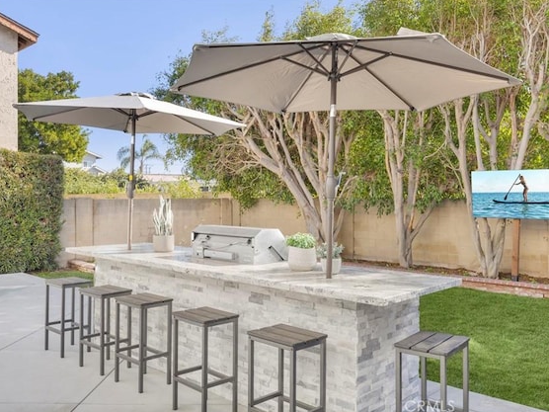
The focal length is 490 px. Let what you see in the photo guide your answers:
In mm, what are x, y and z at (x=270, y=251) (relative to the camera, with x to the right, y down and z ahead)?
(-33, 345, 3735)

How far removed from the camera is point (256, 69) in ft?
11.6

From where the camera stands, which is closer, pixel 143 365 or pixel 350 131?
pixel 143 365

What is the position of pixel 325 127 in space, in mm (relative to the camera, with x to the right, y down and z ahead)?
(999, -1531, 9585)

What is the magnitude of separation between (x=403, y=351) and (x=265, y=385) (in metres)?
1.12

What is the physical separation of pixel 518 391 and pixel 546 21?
564cm

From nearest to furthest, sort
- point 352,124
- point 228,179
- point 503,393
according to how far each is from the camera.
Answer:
1. point 503,393
2. point 352,124
3. point 228,179

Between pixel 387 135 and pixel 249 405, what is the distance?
672cm

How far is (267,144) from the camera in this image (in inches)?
410

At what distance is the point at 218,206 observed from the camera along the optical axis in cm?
1265

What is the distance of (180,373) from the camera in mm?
3313

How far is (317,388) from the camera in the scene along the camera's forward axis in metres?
2.93

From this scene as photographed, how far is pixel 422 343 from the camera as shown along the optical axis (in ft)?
8.55

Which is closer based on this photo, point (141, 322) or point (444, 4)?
point (141, 322)

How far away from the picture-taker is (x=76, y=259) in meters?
10.1

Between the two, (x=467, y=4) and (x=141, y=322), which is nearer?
(x=141, y=322)

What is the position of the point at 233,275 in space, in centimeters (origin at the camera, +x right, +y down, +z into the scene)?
(-27, 45, 320)

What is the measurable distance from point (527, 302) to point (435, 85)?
13.7 ft

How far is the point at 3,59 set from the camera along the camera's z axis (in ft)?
34.6

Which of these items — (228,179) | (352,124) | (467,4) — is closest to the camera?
(467,4)

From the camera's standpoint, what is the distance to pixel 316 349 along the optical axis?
2918 mm

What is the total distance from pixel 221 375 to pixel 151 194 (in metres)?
10.8

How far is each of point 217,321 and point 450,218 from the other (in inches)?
267
